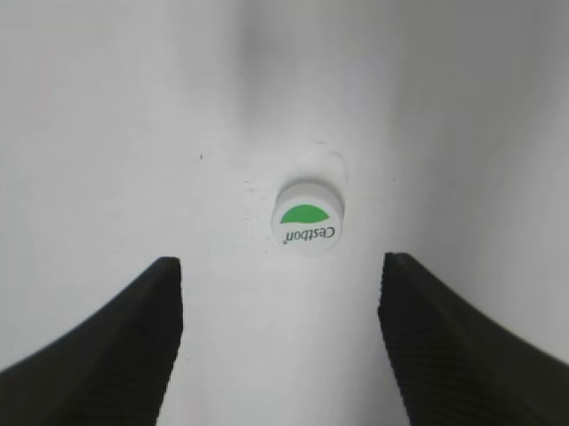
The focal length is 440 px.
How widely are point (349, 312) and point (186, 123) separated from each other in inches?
4.72

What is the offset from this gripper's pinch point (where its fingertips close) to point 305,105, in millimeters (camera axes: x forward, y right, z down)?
(54, 9, -62)

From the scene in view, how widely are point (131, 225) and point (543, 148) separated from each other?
18.2 centimetres

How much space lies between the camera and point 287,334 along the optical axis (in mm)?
228

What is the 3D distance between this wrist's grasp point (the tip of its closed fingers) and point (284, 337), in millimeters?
119

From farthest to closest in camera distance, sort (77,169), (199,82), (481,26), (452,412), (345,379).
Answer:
(345,379), (77,169), (199,82), (481,26), (452,412)

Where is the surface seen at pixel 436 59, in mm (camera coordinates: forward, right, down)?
(161, 55, -50)

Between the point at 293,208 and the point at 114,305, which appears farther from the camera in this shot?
the point at 293,208

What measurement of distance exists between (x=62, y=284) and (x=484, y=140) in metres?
0.22

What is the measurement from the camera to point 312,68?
168mm

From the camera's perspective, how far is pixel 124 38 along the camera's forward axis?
17.2 centimetres

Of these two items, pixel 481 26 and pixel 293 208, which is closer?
pixel 481 26

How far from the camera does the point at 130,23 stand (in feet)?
0.56

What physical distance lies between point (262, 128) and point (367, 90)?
1.77 inches

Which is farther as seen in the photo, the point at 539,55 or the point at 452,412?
the point at 539,55

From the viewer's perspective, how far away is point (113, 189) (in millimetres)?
203

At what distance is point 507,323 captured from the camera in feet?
0.68

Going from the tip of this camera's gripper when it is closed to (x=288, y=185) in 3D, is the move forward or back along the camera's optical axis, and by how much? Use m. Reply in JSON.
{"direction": "forward", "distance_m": 0.070}

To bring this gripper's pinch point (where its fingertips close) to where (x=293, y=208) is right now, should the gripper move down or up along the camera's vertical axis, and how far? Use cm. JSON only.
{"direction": "up", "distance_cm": 2.1}

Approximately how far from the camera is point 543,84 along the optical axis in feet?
0.53

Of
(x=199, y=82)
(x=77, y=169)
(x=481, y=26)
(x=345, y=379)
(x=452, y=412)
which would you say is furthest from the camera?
(x=345, y=379)

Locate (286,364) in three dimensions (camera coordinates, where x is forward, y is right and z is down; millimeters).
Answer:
(237, 0, 91)

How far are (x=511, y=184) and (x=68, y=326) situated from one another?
0.776 feet

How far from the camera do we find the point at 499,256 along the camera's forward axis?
19.3cm

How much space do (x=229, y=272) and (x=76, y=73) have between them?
112 millimetres

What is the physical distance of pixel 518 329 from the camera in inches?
8.21

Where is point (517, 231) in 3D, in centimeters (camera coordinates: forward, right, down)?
(18.7, 9.8, 1.5)
